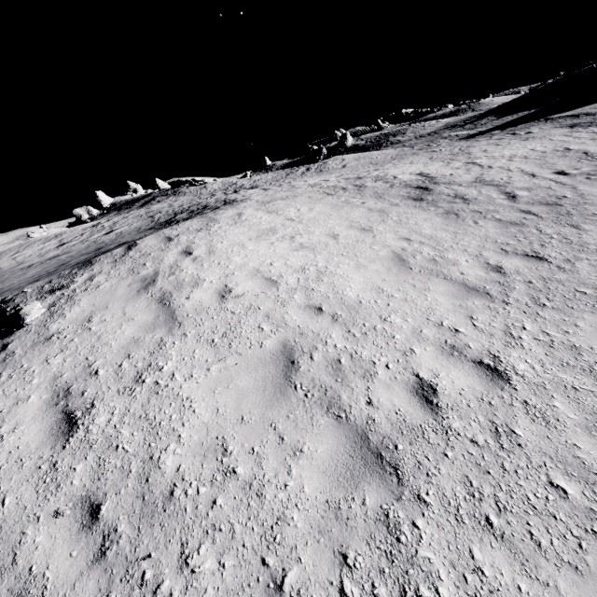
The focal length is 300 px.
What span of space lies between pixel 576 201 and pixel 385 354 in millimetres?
9280

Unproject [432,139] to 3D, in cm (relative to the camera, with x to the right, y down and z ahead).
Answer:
(1455, -1728, 3244)

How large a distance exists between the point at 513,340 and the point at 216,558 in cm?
485

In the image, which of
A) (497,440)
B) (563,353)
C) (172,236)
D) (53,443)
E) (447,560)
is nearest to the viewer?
(447,560)

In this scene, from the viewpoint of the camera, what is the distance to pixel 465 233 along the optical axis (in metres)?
8.31

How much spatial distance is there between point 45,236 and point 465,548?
100 feet

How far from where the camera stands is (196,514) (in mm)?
3076

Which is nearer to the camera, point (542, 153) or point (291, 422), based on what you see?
point (291, 422)

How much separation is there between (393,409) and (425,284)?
321cm

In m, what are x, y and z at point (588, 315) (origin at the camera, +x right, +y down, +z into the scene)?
(4.79, 0.29, 4.93)

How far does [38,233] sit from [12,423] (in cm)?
2871

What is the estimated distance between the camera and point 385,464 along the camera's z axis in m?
3.32

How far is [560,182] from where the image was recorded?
36.0ft

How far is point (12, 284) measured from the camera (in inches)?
389

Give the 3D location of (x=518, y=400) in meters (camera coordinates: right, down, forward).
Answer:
(2.79, 1.30, 3.79)

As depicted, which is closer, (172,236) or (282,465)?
(282,465)

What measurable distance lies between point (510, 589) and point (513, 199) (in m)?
11.3

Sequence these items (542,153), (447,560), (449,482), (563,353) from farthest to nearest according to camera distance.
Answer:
(542,153) > (563,353) > (449,482) > (447,560)

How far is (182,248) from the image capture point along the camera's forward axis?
327 inches

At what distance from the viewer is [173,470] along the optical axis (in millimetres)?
3451

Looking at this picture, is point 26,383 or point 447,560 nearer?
point 447,560

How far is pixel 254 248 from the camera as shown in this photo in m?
8.21

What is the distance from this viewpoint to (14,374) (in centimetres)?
495
